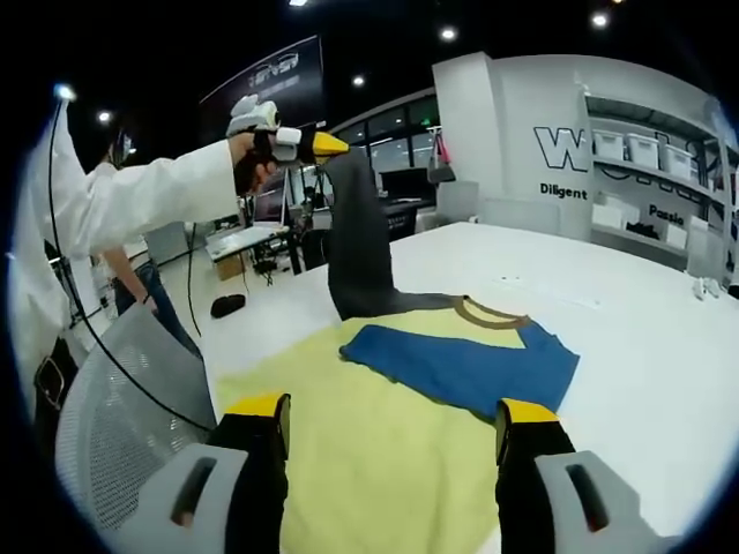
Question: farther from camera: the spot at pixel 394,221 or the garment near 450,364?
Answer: The spot at pixel 394,221

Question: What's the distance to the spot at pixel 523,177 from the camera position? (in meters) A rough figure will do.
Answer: 2.1 meters

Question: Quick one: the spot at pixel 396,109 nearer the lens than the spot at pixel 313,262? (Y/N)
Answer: N

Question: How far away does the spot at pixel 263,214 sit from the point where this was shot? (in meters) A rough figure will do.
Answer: 0.8 meters

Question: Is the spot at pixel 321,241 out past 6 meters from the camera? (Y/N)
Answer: N

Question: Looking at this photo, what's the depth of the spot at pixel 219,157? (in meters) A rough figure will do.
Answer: 0.2 meters

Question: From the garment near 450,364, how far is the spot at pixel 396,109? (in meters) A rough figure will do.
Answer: 4.4 meters

